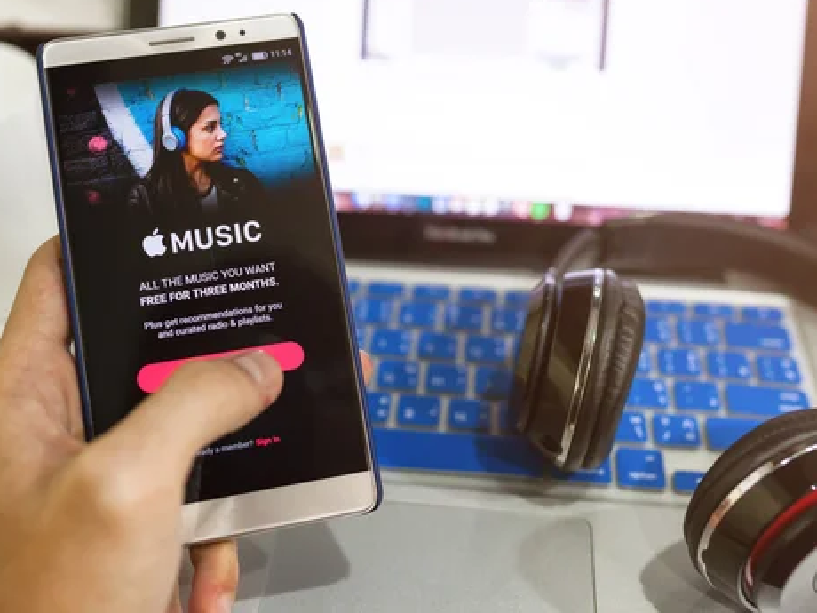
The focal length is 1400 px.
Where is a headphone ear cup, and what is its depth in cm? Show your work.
Location: (610, 370)
Edges: (590, 468), (629, 281)
Span in the image = √((629 − 590)² + (468 − 281)²) = 191 px
Actual span ≈ 6.0 cm
Depth = focal length × actual span ÷ span in the image = 1400 × 6.0 ÷ 191 = 44.0 cm
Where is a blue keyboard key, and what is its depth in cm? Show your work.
Location: (457, 452)
Edges: (373, 441), (546, 464)
Span in the image = √((546 − 373)² + (464 − 441)²) = 175 px
Actual span ≈ 6.1 cm
Depth = focal length × actual span ÷ span in the image = 1400 × 6.1 ÷ 175 = 48.8 cm
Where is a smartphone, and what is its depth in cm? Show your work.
Location: (212, 256)
Edges: (144, 29), (290, 523)
Span in the image = √((290 − 144)² + (523 − 29)²) = 515 px
Actual span ≈ 16.4 cm
Depth = focal length × actual span ÷ span in the image = 1400 × 16.4 ÷ 515 = 44.6 cm
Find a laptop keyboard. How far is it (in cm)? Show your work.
Location: (475, 381)
Edges: (375, 377), (809, 395)
Span in the image = √((809 − 375)² + (395 − 377)²) = 434 px
Actual span ≈ 15.9 cm
Depth = focal length × actual span ÷ span in the image = 1400 × 15.9 ÷ 434 = 51.3 cm
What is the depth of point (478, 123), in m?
0.552
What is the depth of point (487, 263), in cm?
56.9
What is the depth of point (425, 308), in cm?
54.7
